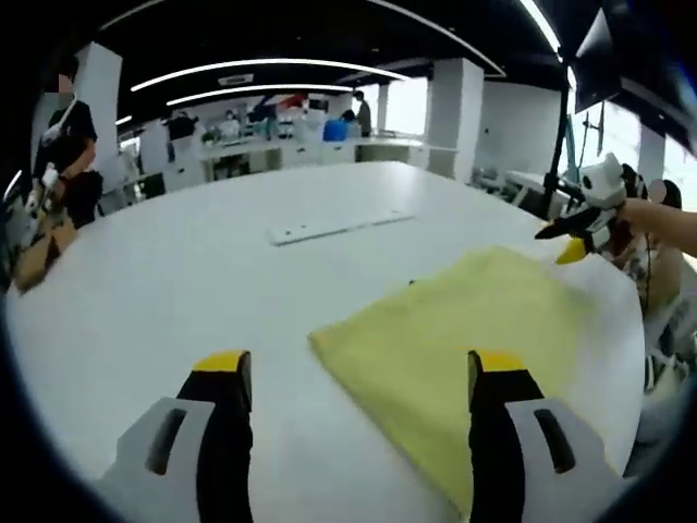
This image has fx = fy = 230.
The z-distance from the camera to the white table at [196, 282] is 253 mm.
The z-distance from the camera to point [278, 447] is 112 mm.
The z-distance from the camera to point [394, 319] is 221 mm.
